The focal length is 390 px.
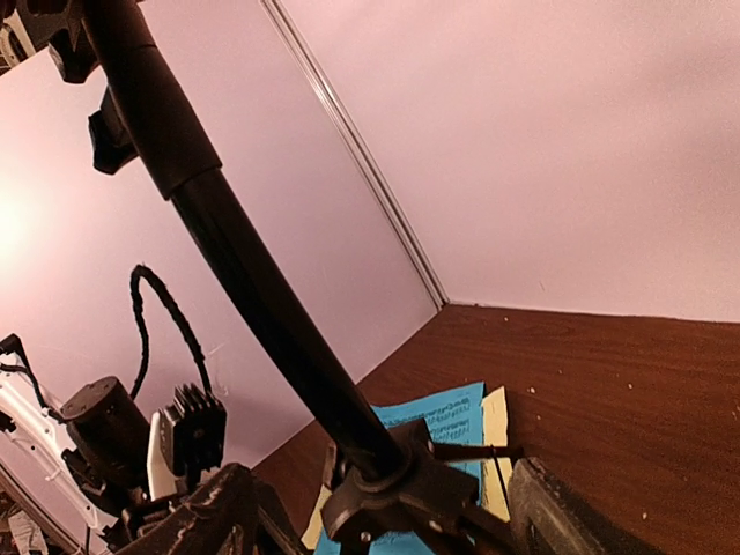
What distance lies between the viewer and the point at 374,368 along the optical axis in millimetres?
783

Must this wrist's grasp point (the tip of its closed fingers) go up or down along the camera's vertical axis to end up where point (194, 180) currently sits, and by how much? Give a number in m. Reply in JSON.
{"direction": "up", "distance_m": 0.083}

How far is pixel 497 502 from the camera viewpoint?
360 millimetres

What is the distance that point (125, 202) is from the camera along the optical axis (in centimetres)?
61.5

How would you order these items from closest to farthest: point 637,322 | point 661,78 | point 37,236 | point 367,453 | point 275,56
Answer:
point 367,453, point 661,78, point 637,322, point 37,236, point 275,56

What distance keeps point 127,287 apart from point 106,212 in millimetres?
145

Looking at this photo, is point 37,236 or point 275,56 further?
point 275,56

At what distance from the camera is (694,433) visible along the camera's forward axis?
284 mm

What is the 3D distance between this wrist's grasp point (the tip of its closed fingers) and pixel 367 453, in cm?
4.5

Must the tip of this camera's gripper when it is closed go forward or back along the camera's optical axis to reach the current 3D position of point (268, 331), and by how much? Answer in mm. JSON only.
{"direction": "forward", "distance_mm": 29}

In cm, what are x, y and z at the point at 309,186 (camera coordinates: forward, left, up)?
(78.7, 13.6, 18.0)

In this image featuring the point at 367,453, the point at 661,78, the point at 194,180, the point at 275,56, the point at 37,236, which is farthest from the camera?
the point at 275,56

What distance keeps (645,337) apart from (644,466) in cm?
21.0

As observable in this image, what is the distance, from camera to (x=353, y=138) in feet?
2.692

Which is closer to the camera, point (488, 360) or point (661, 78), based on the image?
point (661, 78)

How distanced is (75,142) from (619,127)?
879 millimetres

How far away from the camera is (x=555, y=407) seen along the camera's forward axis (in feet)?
1.447

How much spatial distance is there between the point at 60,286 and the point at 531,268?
2.775 feet

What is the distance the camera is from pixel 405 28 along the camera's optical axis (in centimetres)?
55.9

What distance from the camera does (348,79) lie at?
29.38 inches

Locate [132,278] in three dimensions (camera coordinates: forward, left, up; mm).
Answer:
(624, 444, -7)

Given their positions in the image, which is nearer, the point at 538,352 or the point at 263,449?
the point at 538,352

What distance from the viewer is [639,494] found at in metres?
0.272

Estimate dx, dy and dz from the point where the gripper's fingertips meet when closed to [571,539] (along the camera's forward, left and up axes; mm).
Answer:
(-37, -35, 5)

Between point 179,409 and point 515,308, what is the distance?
2.075ft

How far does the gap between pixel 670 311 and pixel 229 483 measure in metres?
0.577

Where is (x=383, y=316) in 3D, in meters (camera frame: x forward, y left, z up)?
(0.866, -0.017, -0.092)
